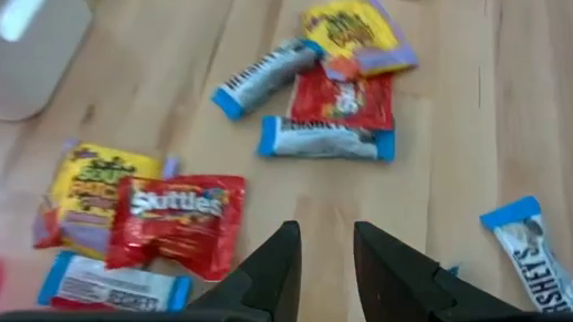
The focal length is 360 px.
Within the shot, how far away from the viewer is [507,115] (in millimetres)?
258

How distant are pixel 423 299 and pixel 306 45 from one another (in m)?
0.24

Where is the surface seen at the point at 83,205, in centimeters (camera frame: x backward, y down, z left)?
(-22.9, 2.8, 12.9)

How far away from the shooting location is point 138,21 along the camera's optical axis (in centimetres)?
31.7

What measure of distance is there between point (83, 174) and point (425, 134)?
0.24 m

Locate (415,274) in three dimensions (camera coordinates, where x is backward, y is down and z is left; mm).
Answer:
(-70, 23, -26)

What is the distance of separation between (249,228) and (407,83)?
0.16 m

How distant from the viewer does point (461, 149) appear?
249 mm

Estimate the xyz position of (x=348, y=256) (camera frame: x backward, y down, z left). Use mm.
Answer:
(-225, 60, -40)

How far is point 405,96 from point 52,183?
256mm

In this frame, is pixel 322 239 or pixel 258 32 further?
pixel 258 32

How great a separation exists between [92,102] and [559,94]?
14.04 inches

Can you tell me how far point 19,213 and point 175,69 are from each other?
153 millimetres

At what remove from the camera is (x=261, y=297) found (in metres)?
0.06

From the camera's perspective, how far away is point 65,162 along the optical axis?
0.816ft

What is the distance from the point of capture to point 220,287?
6.6cm

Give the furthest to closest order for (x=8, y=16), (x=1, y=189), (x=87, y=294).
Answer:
(x=1, y=189) > (x=8, y=16) > (x=87, y=294)

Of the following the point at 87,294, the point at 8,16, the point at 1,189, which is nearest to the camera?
the point at 87,294

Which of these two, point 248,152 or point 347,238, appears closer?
point 347,238

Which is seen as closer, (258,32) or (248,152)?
(248,152)

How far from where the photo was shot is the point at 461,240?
0.22 metres

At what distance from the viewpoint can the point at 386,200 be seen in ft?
0.78

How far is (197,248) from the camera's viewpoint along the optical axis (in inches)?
8.71
